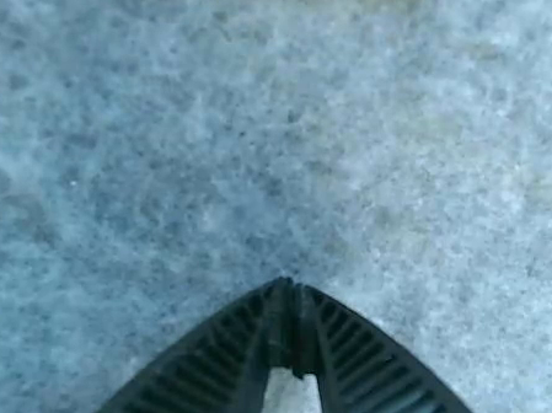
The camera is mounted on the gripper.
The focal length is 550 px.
<question>dist the surface at (x=112, y=236) to the surface at (x=71, y=153)? (Unit: metres) Digits only.</question>
<answer>0.020</answer>
<question>dist the surface at (x=42, y=62) to the surface at (x=82, y=355)? (Unit: metres) Digits only.</question>
<answer>0.064</answer>
<question>dist the surface at (x=52, y=341) to the surface at (x=317, y=364)? (Unit: metres) Digits only.</question>
<answer>0.060</answer>
<question>The surface at (x=52, y=341) is how far from the camera? (Unit: metres) Digits only.</question>
<answer>0.126</answer>
<question>Depth estimate for the surface at (x=273, y=251), please. (Unit: metres) Digits only.</question>
<answer>0.126</answer>
<question>From where this photo was taken, how far away is the surface at (x=317, y=364)? (Unit: metres) Digits only.</question>
<answer>0.104</answer>
